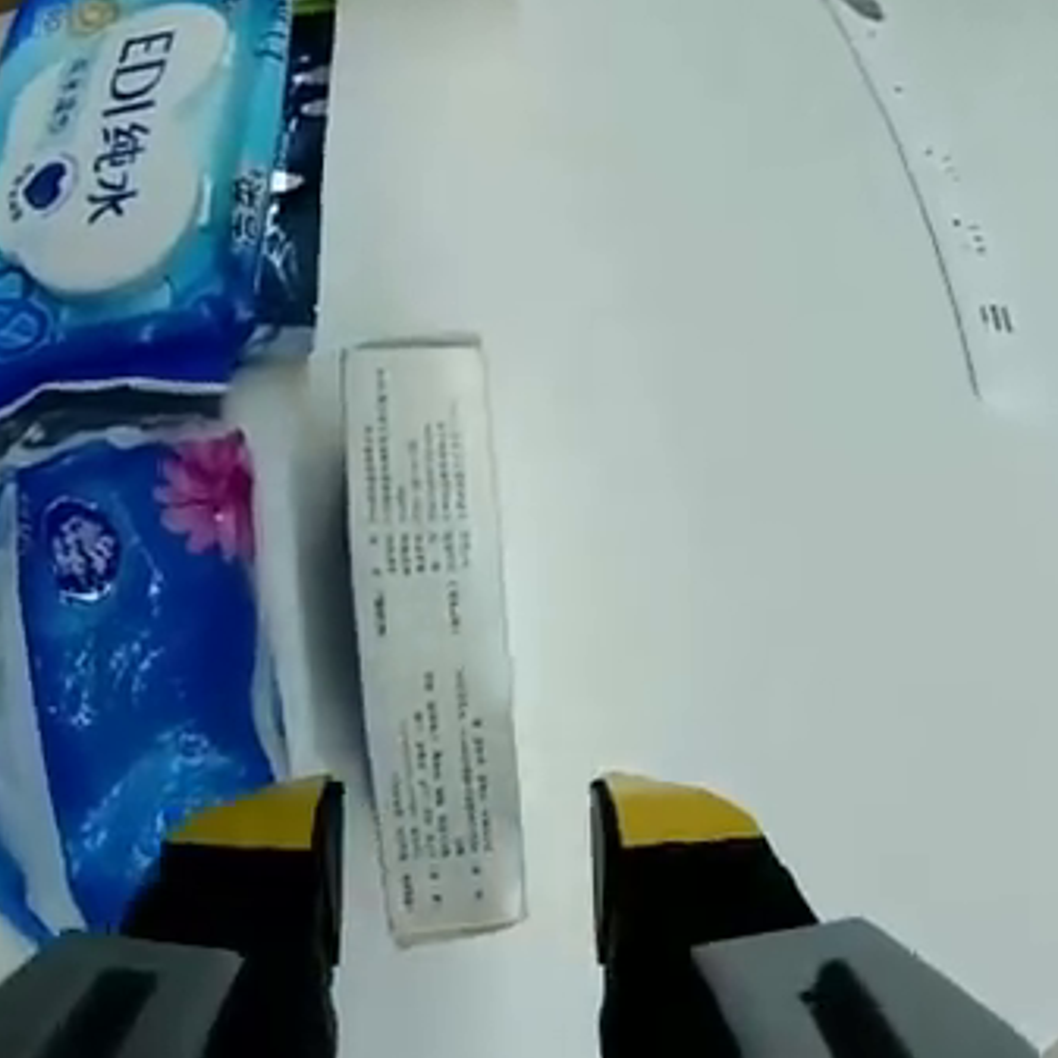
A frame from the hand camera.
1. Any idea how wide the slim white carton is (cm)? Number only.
2.7
